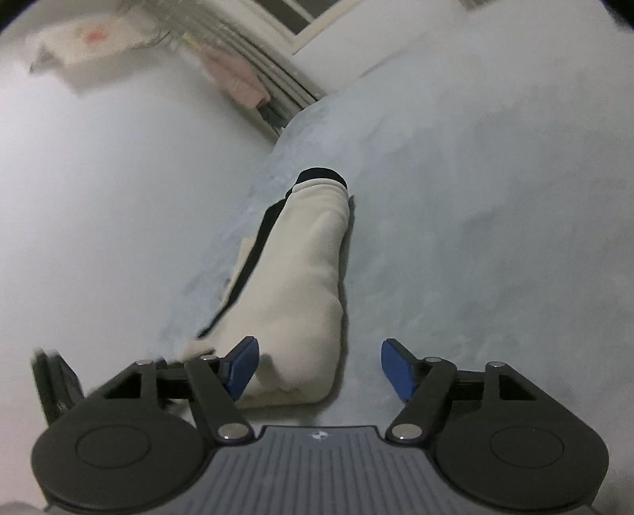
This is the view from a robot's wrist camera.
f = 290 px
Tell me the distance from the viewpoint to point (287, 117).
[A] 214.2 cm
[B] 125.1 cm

A

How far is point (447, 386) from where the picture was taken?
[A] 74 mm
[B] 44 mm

A

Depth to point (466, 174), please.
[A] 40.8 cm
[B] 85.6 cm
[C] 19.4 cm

C

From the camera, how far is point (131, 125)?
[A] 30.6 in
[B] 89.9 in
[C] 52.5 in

C

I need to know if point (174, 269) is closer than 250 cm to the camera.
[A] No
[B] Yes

B

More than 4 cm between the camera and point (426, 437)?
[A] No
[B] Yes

B

